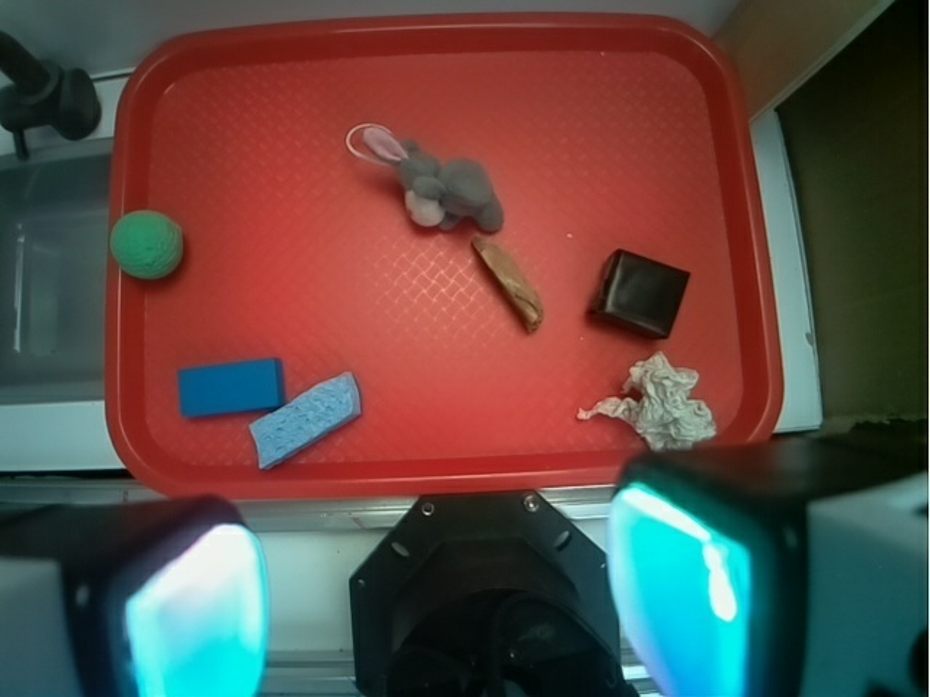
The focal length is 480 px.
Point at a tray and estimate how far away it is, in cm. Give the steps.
Pixel: (436, 87)
Endpoints: (108, 267), (764, 243)
Size in pixels = √((764 - 108)² + (267 - 243)²) = 656 px
Real size ≈ 40.7 cm
Distance = focal length · real size / size in pixels = 480 · 40.7 / 656 = 29.8 cm
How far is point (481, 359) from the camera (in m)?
0.293
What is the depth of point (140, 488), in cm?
28.5
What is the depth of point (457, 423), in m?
0.289
